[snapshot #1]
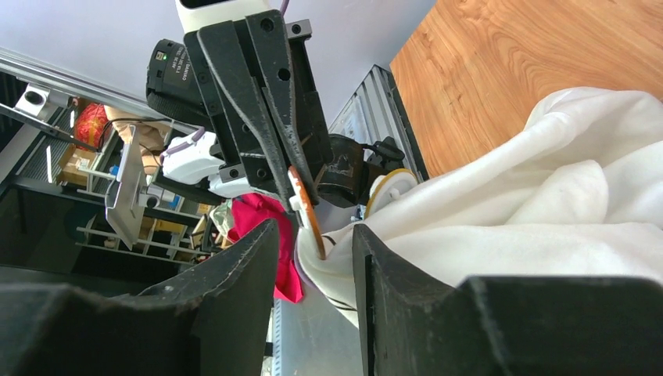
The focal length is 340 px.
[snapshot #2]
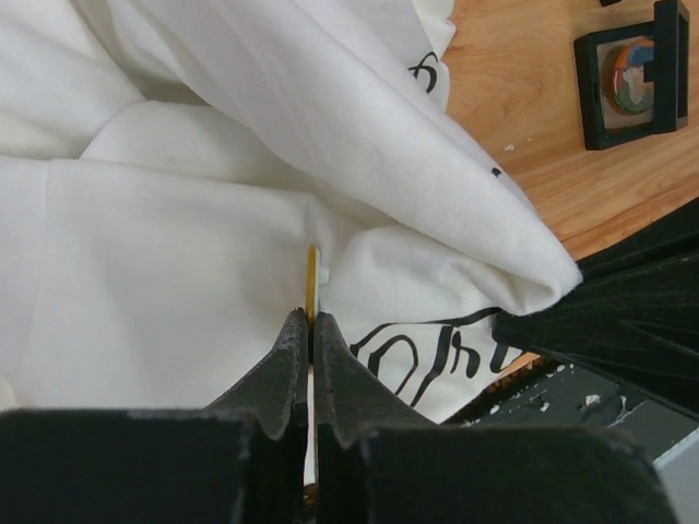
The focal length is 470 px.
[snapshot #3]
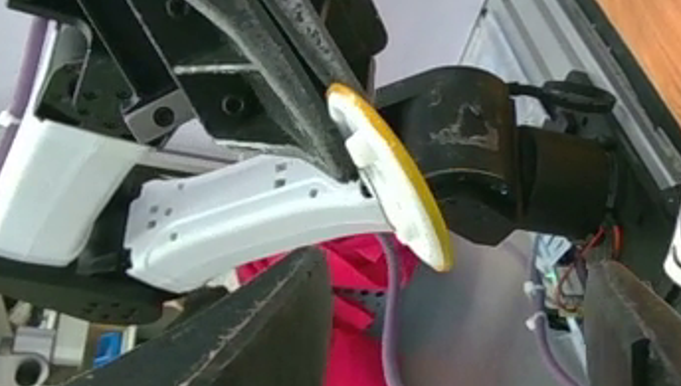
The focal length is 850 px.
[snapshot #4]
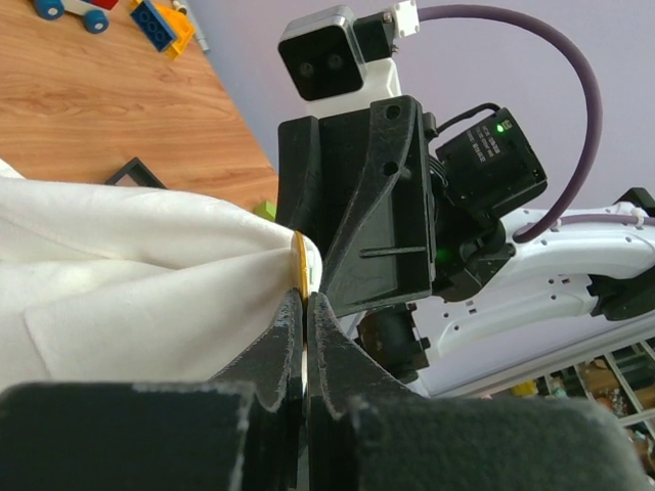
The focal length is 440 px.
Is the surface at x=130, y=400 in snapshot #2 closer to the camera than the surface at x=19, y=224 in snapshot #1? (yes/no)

yes

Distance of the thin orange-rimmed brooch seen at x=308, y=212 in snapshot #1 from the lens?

14.1 centimeters

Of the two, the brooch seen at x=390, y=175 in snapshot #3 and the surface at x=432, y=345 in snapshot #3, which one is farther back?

the surface at x=432, y=345 in snapshot #3

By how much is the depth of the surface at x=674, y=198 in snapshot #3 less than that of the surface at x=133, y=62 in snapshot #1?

19.6 centimeters

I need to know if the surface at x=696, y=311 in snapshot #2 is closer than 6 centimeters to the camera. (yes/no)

no

